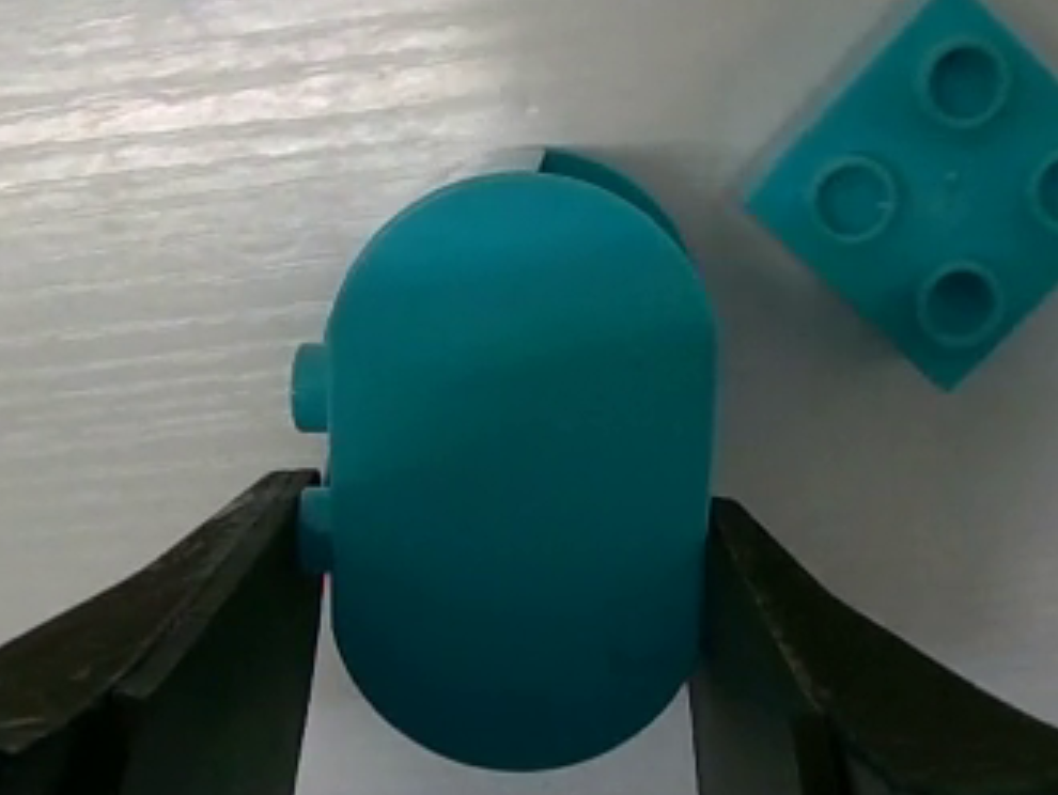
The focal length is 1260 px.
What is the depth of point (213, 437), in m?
0.160
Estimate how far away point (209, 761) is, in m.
0.102
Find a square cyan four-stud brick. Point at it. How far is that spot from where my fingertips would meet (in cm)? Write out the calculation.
Where the fingertips would meet: at (499, 521), depth ≈ 14.9 cm
Square cyan four-stud brick: at (947, 184), depth ≈ 13.1 cm
Ahead = object depth − fingertip depth = 13.1 − 14.9 = -1.8 cm
Right of the fingertips ≈ 4.7 cm
Down from the fingertips ≈ -3.7 cm
Distance = √(ahead² + right² + down²) = √((-1.8)² + 4.7² + (-3.7)²) = 6.2 cm
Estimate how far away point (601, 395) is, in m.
0.123
